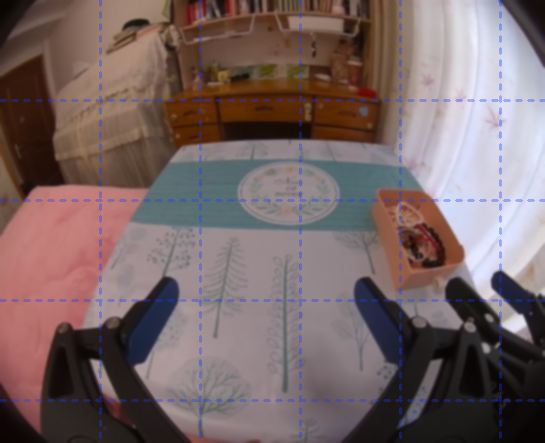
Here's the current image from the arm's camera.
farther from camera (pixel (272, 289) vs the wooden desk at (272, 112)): wooden desk at (272, 112)
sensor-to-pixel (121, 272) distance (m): 0.29
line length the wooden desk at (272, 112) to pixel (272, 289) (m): 0.95
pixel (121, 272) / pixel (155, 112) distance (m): 1.16
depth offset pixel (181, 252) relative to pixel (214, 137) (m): -0.81
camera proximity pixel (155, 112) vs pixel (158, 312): pixel (158, 312)
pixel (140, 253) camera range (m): 0.32
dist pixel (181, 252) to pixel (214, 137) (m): 0.97
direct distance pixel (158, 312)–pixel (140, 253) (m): 0.29
